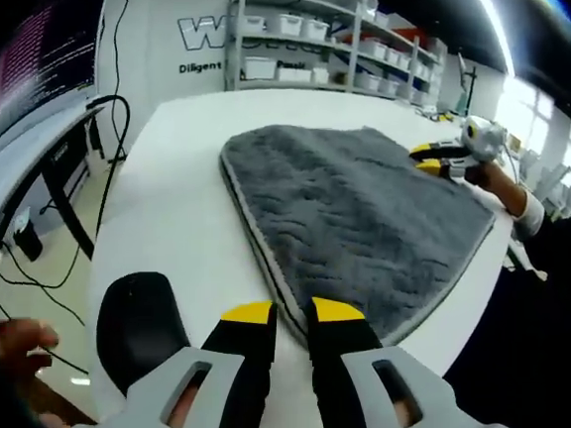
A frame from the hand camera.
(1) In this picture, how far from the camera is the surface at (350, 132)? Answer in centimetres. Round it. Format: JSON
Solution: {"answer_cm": 39}
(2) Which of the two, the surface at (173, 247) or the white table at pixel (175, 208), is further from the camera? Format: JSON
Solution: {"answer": "white table at pixel (175, 208)"}
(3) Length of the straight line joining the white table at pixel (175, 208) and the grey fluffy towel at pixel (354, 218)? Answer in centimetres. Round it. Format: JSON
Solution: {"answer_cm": 18}
